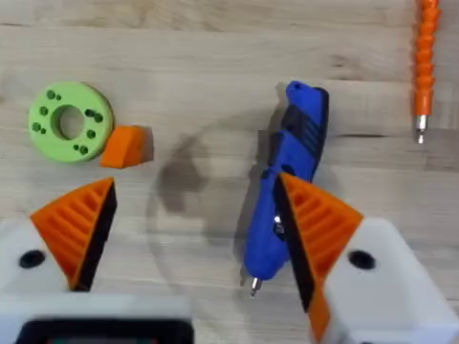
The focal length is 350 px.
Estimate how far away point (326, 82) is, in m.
0.375
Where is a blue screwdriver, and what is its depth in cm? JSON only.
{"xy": [298, 141], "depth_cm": 34.4}
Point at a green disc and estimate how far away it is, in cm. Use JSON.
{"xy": [64, 95], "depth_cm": 37.3}
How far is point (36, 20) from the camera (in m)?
0.389
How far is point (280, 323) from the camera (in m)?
0.394
